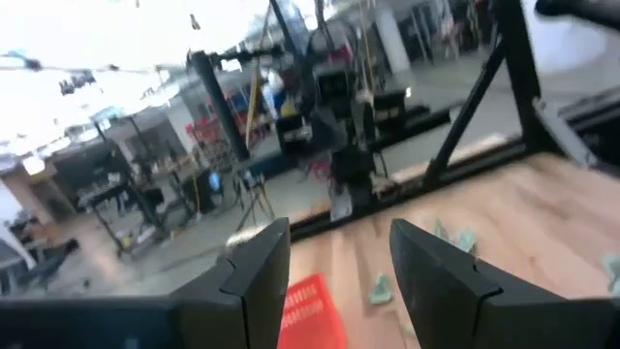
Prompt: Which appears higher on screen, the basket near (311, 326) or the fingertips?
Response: the fingertips

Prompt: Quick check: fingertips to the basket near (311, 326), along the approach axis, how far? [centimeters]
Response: 22.5 centimeters

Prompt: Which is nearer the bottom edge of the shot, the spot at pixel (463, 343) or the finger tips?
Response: the spot at pixel (463, 343)

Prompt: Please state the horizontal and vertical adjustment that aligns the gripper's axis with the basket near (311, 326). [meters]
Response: 0.013 meters to the left and 0.271 meters down

